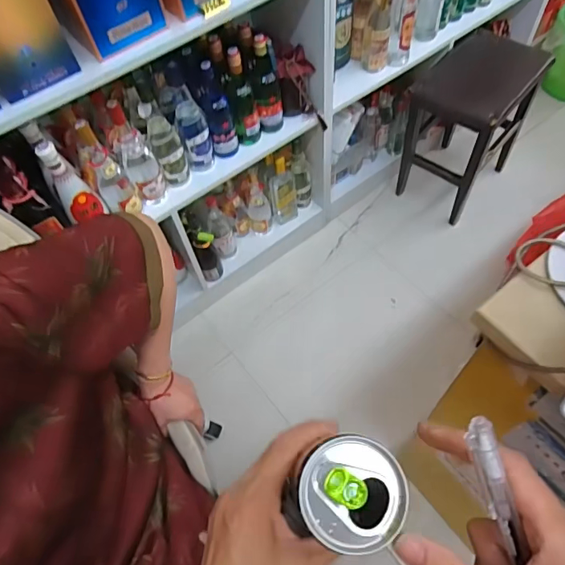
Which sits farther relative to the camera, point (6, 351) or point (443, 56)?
point (443, 56)

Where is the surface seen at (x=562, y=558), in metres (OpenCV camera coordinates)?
(0.129, 0.127, 0.214)

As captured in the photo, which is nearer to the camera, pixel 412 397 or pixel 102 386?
pixel 102 386

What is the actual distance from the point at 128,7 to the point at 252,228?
77.8 cm

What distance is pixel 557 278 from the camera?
51.1cm

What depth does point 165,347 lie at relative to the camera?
70.7cm

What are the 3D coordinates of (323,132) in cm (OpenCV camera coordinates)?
(11.1, -41.3, 127.5)

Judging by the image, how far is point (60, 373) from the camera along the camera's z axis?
481 millimetres

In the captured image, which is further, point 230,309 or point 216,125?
point 230,309

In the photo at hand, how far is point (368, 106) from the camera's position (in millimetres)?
1456

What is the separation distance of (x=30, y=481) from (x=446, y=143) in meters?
1.762

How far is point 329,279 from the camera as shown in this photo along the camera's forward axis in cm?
158.3

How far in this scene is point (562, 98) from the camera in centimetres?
183.8

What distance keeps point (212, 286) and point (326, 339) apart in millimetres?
435

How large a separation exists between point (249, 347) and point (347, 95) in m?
0.824

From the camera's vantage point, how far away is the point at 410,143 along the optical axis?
1.495 m

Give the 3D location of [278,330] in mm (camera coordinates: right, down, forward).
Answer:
(-12, 160, 1561)

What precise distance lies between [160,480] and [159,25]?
76.2cm

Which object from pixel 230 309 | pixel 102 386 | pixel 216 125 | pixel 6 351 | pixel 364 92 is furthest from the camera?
pixel 230 309

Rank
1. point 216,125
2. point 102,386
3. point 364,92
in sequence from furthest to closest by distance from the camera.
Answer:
point 364,92 > point 216,125 > point 102,386

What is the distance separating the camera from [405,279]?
5.071 ft

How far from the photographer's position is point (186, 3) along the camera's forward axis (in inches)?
32.51

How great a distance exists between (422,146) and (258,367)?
1.010m
